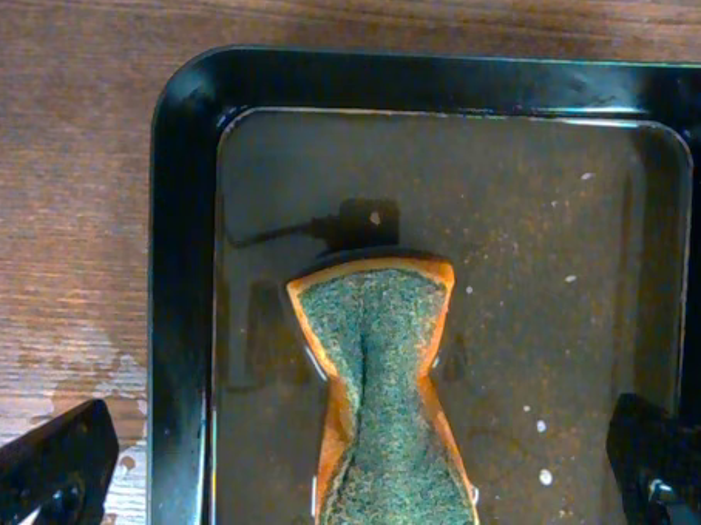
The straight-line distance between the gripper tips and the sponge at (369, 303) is 6.0cm.
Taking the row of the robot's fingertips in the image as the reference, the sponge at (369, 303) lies above it.
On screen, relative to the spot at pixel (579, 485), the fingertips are higher.
